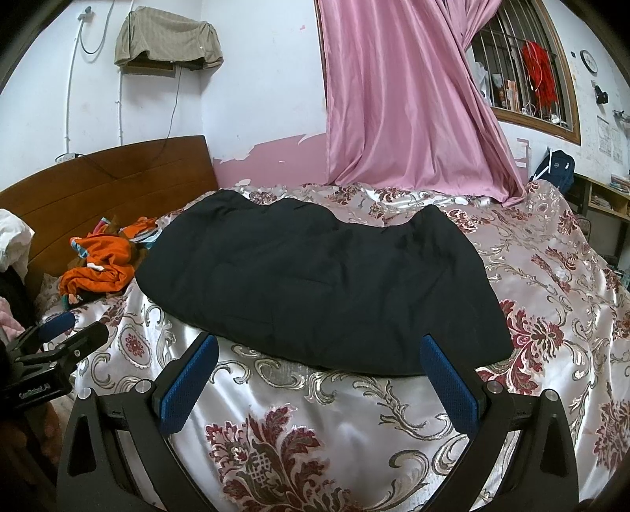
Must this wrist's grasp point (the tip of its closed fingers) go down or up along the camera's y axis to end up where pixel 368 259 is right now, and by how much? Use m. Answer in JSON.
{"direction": "up", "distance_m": 0.045}

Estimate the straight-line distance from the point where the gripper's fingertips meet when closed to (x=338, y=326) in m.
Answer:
0.125

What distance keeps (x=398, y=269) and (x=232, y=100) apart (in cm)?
168.1

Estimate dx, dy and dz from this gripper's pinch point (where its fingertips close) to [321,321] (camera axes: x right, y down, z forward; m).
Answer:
(0.004, 0.023, 0.124)

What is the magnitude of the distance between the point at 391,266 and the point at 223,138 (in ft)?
5.454

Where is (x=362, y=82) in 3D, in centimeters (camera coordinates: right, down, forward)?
(24.3, -97.9, 99.9)

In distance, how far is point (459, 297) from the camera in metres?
0.238

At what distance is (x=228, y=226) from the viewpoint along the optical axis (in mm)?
369

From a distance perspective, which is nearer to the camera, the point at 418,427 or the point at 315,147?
the point at 418,427

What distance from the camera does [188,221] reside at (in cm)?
37.0

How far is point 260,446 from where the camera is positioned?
0.186 metres

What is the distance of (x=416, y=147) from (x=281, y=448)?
4.584 ft

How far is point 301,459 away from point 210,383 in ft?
0.478

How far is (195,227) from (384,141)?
1.129 m

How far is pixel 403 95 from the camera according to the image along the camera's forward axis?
99.2 centimetres

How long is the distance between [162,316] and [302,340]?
23.7cm

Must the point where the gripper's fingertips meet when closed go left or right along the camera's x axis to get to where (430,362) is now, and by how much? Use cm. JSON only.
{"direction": "right", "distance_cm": 4.9}

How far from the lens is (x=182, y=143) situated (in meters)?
1.223

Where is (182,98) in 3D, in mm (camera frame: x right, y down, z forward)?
(-922, -1149, 1163)

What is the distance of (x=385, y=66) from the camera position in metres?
0.899

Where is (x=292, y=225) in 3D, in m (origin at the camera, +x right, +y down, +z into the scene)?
(-0.037, -0.063, 0.371)

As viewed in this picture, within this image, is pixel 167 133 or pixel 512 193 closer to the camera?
pixel 512 193

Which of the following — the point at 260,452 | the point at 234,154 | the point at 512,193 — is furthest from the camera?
the point at 234,154

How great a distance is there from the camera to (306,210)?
413mm

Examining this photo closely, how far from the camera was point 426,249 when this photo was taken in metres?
0.328

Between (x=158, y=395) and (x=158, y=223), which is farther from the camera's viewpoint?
(x=158, y=223)

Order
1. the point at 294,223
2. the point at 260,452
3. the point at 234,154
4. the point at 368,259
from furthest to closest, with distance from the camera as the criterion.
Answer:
the point at 234,154 → the point at 294,223 → the point at 368,259 → the point at 260,452
